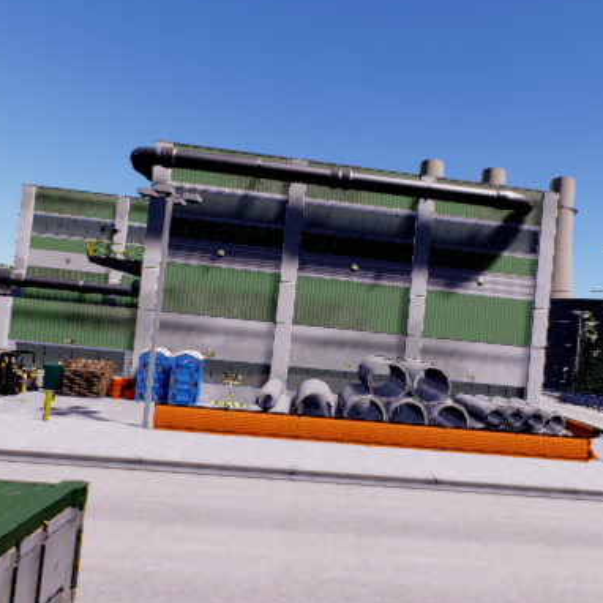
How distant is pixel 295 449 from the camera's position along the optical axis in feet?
65.3

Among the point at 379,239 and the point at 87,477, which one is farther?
the point at 379,239

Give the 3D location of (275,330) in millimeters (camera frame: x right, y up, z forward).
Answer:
(-1407, -1798, 30720)

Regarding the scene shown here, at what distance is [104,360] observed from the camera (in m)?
31.2

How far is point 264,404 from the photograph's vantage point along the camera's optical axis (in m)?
25.7

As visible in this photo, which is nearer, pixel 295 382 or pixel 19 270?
pixel 295 382

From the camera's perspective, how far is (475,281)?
101 ft

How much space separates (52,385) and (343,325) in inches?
653

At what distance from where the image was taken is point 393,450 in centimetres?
2077

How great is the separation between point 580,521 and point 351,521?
7.19 m

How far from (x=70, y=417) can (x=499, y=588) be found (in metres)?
19.7

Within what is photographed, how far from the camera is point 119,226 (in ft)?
156

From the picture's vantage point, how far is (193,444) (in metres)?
19.6

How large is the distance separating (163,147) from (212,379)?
13.6 m

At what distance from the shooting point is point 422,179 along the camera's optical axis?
102ft

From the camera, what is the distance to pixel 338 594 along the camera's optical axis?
9.53m

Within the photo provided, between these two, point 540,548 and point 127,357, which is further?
point 127,357

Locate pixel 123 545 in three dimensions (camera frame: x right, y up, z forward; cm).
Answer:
(-377, -529, 1128)

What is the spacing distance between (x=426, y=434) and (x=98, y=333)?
20174 millimetres

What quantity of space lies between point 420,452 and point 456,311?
12.4m

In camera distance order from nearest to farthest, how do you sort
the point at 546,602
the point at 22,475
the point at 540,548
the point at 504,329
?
1. the point at 546,602
2. the point at 540,548
3. the point at 22,475
4. the point at 504,329

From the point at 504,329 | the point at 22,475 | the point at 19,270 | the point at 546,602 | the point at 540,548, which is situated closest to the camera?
the point at 546,602

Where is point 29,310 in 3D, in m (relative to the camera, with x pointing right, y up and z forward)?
(-15.47, -0.57, 31.32)
